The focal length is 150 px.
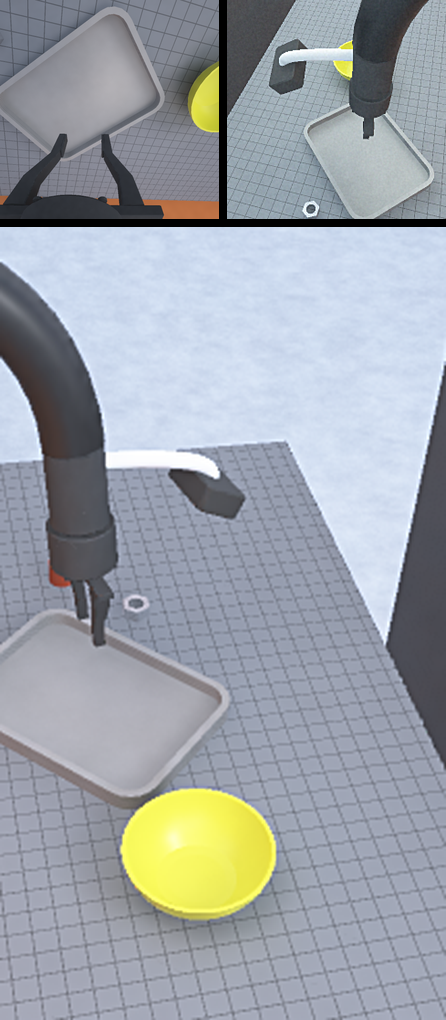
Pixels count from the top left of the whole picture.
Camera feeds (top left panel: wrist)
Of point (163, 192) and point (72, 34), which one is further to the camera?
point (163, 192)

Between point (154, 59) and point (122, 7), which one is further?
point (154, 59)

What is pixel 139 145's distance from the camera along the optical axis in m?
0.310

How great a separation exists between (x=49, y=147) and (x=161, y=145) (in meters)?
0.225

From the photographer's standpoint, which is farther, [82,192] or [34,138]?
[82,192]

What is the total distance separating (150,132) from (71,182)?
21.0 cm

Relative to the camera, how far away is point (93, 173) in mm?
328

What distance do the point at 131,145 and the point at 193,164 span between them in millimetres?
172

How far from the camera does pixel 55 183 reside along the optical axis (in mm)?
326

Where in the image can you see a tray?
(84, 86)

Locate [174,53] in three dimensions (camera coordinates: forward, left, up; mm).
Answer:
(231, -98, 84)

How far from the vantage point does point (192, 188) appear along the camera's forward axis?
1.355 feet

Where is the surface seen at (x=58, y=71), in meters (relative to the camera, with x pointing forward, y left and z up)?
(0.211, 0.075, 0.056)

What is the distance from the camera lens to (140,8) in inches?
7.67

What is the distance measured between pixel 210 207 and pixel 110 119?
0.801 m

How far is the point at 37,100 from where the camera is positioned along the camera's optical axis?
0.226m

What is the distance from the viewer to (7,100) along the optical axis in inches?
8.60

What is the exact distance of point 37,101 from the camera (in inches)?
8.94
